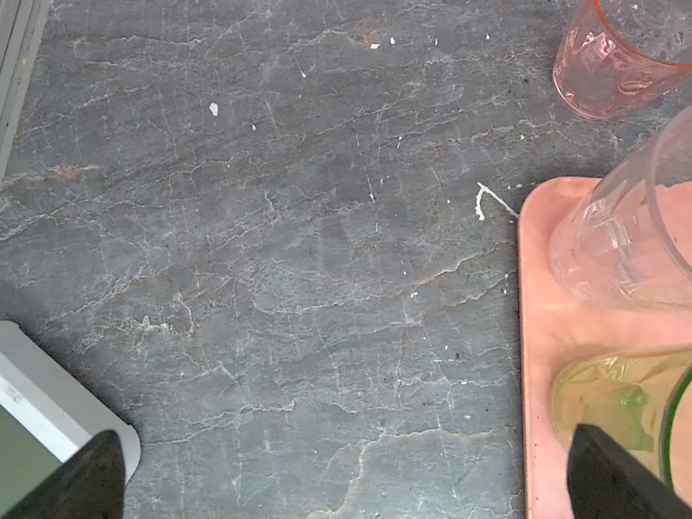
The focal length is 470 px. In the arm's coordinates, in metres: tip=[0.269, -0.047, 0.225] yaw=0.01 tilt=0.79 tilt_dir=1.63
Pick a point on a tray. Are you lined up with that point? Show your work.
Tray: at (570, 331)
Spot straight below the gripper: (358, 393)
Error right in the image ≈ 0.136 m
Error up in the image ≈ 0.034 m
Image right, in the arm's axes = (cos(yaw), sin(yaw)) = (cos(0.01), sin(0.01)) = (1.000, 0.010)
Image up, in the arm's axes = (-sin(yaw), cos(yaw)) = (-0.010, 1.000)
Move = error right × image right + error up × image up = 0.136 × (1.000, 0.010) + 0.034 × (-0.010, 1.000) = (0.136, 0.035) m
Goal = tip + move = (0.269, -0.047) + (0.136, 0.035) = (0.405, -0.012) m
Length of the move = √(0.136² + 0.035²) = 0.140 m
Lined up (within 0.02 m)? 0.140 ≥ 0.02, so no
